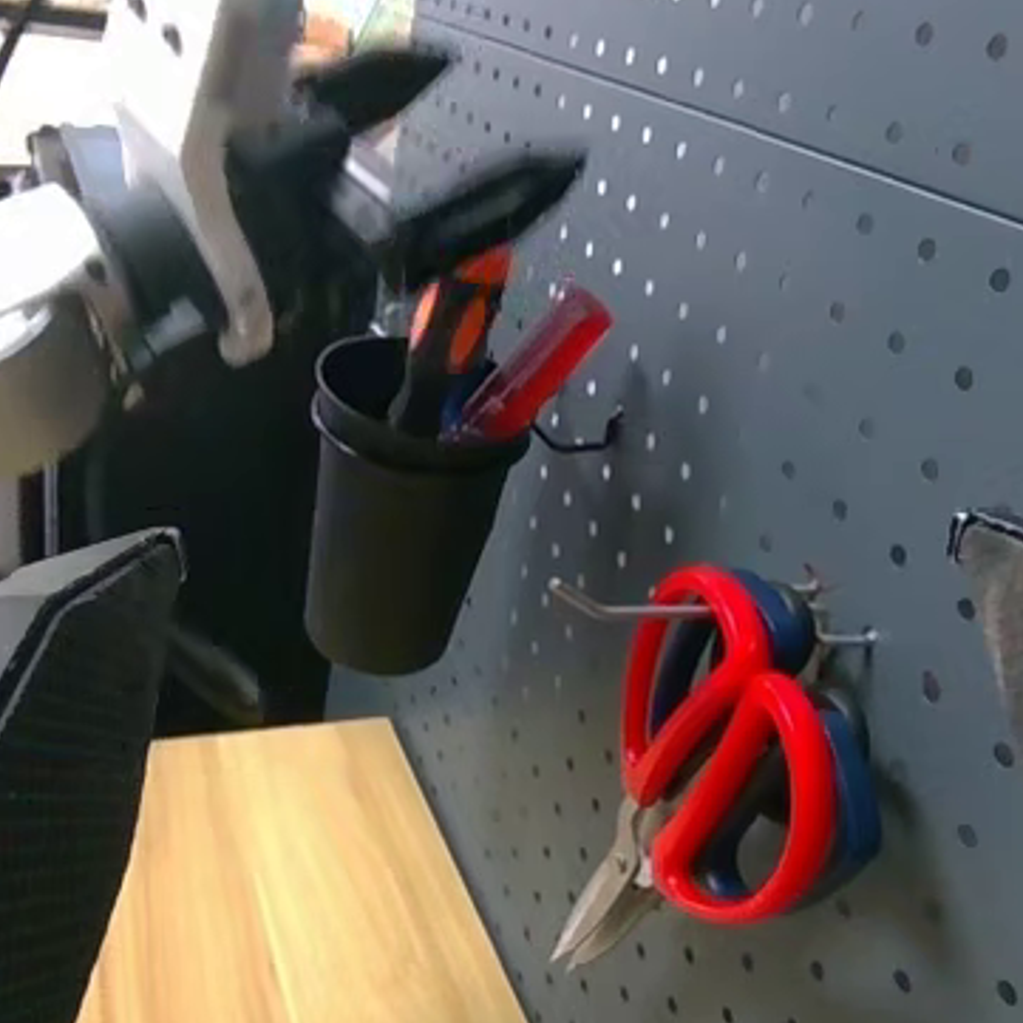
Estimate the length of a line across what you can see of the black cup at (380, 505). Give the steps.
Actual span ~ 6.8 cm
Edge pixels: (318, 503), (497, 509)
Apparent span = sqrt((497 - 318)**2 + (509 - 503)**2) = 179 px
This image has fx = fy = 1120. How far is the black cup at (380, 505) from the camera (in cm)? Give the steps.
Depth = focal length * actual span / apparent span = 1120 * 6.8 / 179 = 42.5 cm
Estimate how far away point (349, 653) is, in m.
0.457
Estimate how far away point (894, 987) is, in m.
0.274
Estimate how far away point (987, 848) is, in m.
0.246
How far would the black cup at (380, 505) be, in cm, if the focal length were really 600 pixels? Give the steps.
Depth = focal length * actual span / apparent span = 600 * 6.8 / 179 = 22.8 cm
